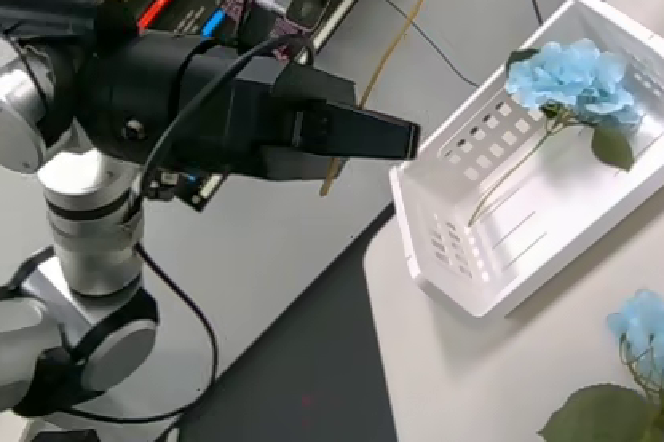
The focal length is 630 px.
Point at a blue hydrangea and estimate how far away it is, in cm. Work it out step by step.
Pixel: (592, 83)
Endpoints: (508, 78), (623, 83)
Size in the image = sqrt((623 - 508)^2 + (83 - 78)^2) = 115 px
Actual size ≈ 13.6 cm
Depth = focal length * actual size / size in the image = 630 * 13.6 / 115 = 74.5 cm
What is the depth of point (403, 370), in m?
0.820
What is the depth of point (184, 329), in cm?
282.6
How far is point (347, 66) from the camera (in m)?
2.366
